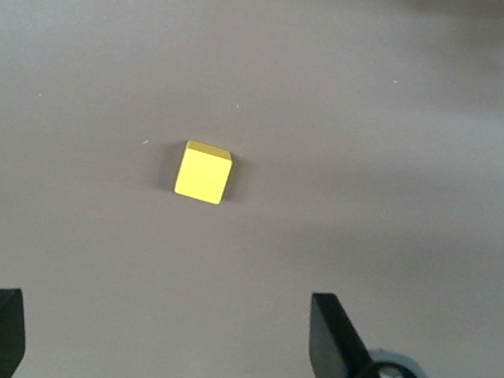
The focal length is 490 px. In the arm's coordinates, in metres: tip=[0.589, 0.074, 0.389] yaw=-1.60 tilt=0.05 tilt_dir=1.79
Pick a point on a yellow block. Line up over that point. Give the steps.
Yellow block: at (205, 168)
Spot straight below the gripper: (209, 135)
Gap right in the image ~ -0.003 m
Gap up in the image ~ -0.028 m
Image right, in the arm's axes = (cos(yaw), sin(yaw)) = (cos(-1.60), sin(-1.60)) = (-0.029, -1.000)
Image up, in the arm's axes = (-sin(yaw), cos(yaw)) = (1.000, -0.029)
Move = gap right * image right + gap up * image up = -0.003 * (-0.029, -1.000) + (-0.028) * (1.000, -0.029) = (-0.028, 0.004) m
New position = tip + move = (0.589, 0.074) + (-0.028, 0.004) = (0.561, 0.078) m
Length of the move = sqrt((-0.028)**2 + 0.004**2) = 0.028 m
Lined up before moving (within 0.02 m)? 0.028 >= 0.02, so no
